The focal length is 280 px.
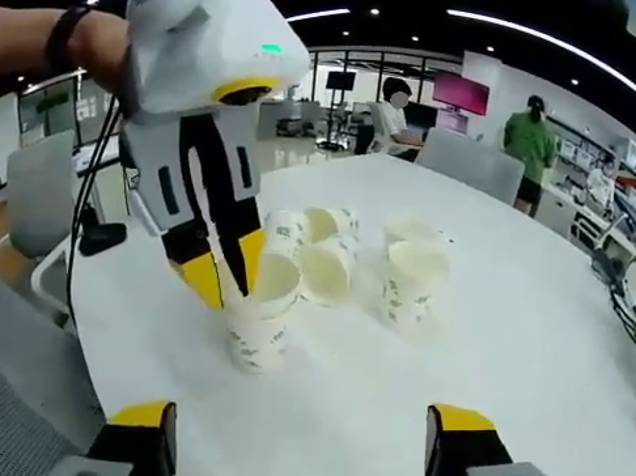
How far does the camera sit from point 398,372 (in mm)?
246

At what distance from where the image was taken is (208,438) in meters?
0.165

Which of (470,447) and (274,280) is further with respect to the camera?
(274,280)

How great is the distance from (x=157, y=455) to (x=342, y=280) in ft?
0.850

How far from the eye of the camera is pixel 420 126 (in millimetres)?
3780

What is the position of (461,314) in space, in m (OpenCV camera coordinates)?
(0.197, 0.098, 0.328)

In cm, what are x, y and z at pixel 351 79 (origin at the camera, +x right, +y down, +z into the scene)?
(53.3, -243.1, 366.1)

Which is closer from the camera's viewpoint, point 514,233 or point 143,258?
point 143,258

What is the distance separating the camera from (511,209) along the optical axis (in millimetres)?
813

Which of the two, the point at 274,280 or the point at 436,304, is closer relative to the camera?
the point at 274,280

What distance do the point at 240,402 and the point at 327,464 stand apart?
0.308 ft

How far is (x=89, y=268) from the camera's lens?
328mm

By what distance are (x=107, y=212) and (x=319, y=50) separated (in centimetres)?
531.7

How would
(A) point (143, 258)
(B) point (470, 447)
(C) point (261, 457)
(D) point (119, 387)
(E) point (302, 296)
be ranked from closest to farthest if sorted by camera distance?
(B) point (470, 447), (C) point (261, 457), (D) point (119, 387), (E) point (302, 296), (A) point (143, 258)

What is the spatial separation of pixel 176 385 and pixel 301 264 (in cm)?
19.3

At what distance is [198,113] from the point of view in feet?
0.432

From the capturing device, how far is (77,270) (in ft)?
1.049

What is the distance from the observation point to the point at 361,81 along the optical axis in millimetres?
4901

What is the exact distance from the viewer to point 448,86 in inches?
91.58

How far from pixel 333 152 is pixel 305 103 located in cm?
144.0

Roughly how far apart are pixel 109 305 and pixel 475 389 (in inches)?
17.72

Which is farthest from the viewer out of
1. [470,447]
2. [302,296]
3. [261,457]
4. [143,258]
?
[143,258]

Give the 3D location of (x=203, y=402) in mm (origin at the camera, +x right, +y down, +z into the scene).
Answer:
(-100, 142, 194)
